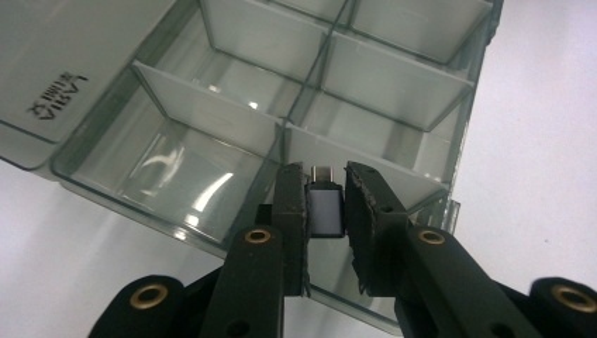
1. The organizer box at (233, 133) is less than 34 cm from camera, true? Return a boolean.
true
2. Compute the depth of the small USB-C adapter in camera coordinates. Answer in cm. Round it.
approx. 9 cm
3. How much depth separates the spot at (78, 282) from the spot at (537, 116)? Answer in cm. Round it.
approx. 5 cm
